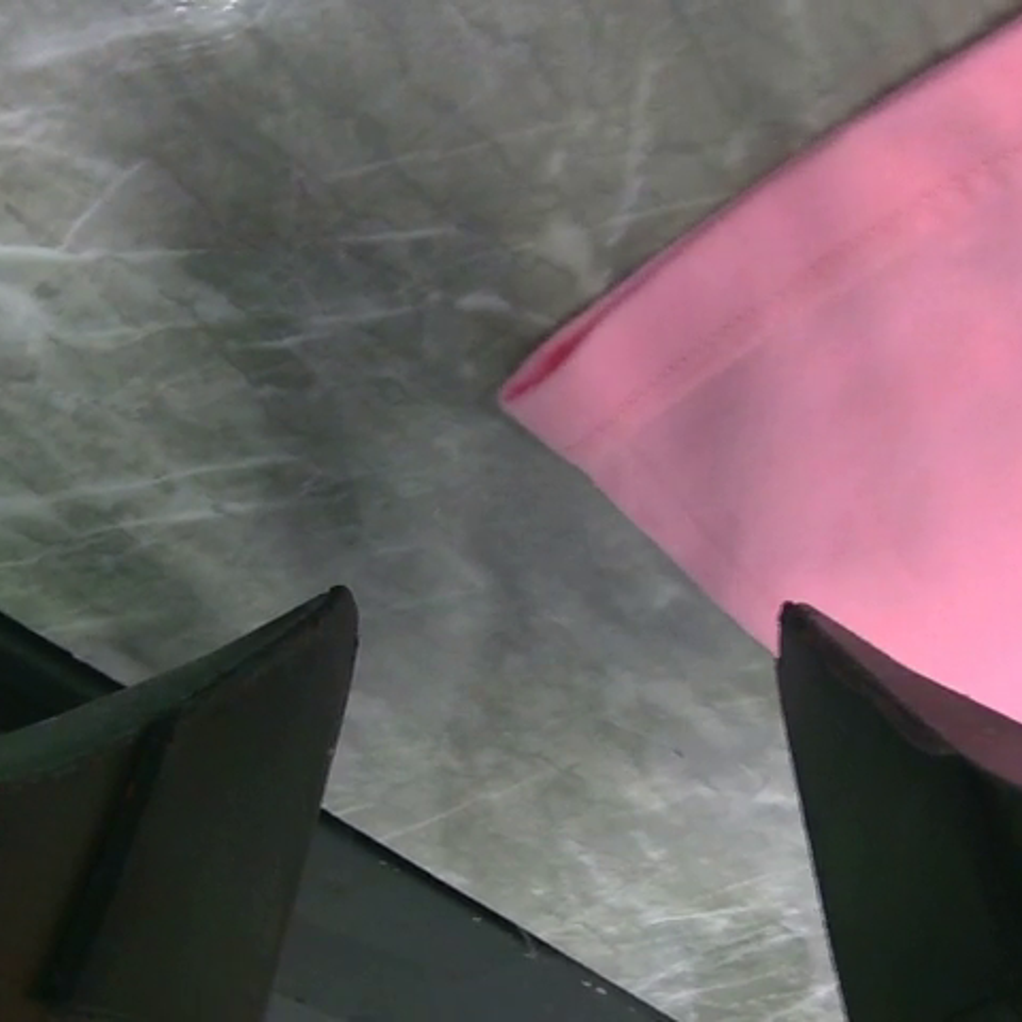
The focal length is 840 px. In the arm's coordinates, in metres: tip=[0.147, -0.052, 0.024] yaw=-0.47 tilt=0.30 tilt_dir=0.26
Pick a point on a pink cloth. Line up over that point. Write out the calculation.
Pink cloth: pixel (944, 394)
Where the gripper would land: (545, 542)
Error right in the picture ≈ 0.078 m
Error up in the picture ≈ 0.026 m
Picture right, in the arm's axes = (cos(yaw), sin(yaw)) = (cos(-0.47), sin(-0.47)) = (0.892, -0.453)
Picture up, in the arm's axes = (-sin(yaw), cos(yaw)) = (0.453, 0.892)
Move = error right × picture right + error up × picture up = 0.078 × (0.892, -0.453) + 0.026 × (0.453, 0.892) = (0.081, -0.012) m
Goal = tip + move = (0.147, -0.052) + (0.081, -0.012) = (0.228, -0.064) m
Distance to move = √(0.081² + (-0.012)²) = 0.082 m
Lined up before the move (within 0.02 m)? 0.082 ≥ 0.02, so no
